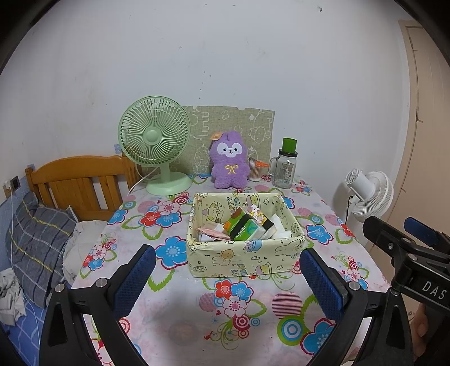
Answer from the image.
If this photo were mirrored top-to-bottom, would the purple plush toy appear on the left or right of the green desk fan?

Right.

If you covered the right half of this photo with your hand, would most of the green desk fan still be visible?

Yes.

